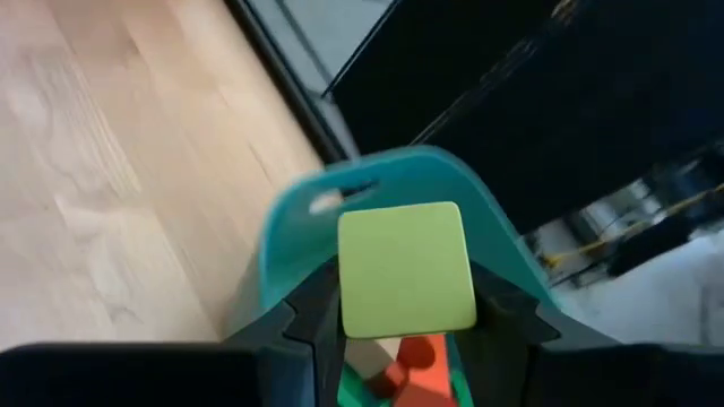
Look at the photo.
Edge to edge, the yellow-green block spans 30 mm.
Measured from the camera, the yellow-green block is 84 mm away.
